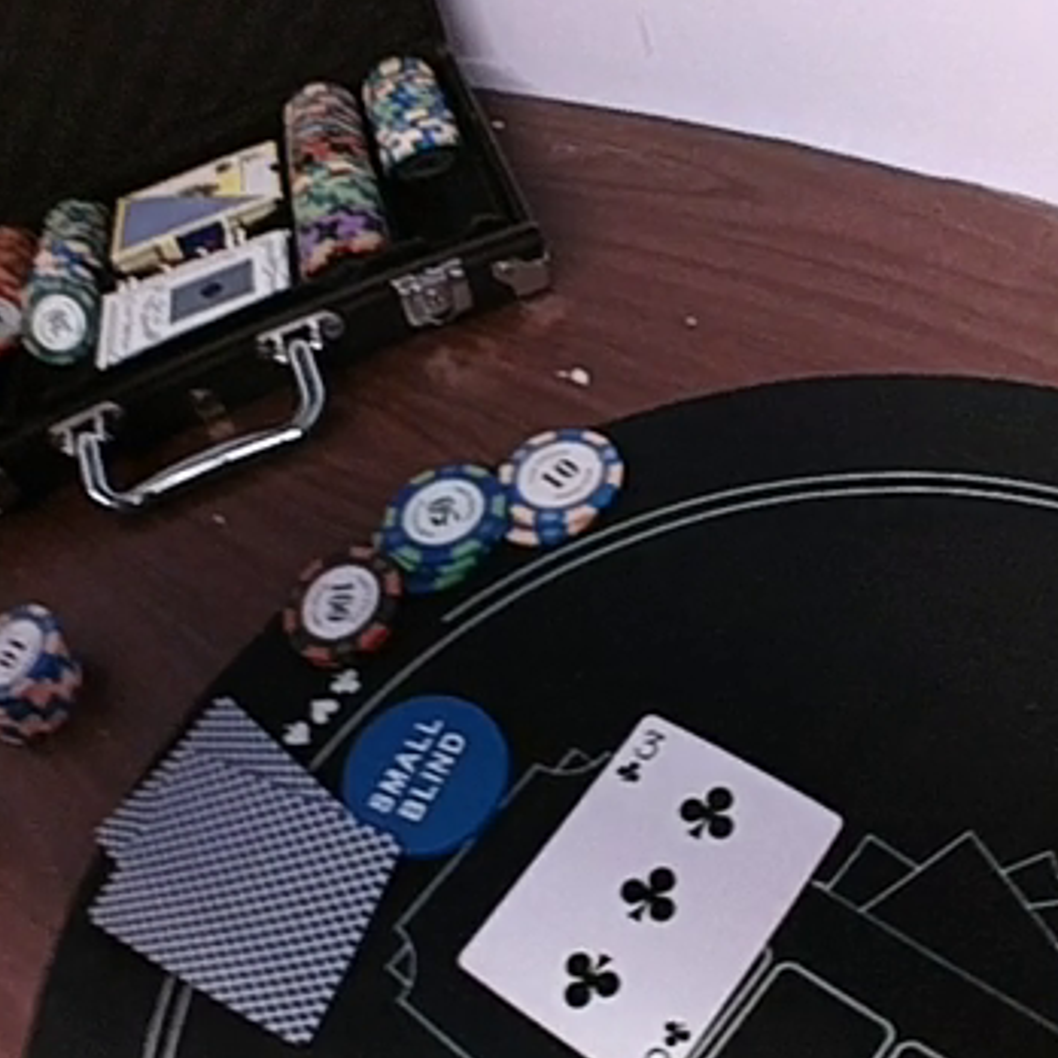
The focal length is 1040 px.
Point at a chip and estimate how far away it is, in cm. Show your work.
Position in the image: (338, 615)
Opposite edges: (315, 664), (373, 547)
Size in pixels = sqrt((373 - 315)^2 + (664 - 547)^2) = 131 px
Physical size ≈ 4.2 cm
Distance from the camera = focal length * physical size / size in pixels = 1040 * 4.2 / 131 = 33.3 cm
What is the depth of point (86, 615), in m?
0.347
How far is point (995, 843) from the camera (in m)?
0.243
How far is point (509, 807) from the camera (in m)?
0.273
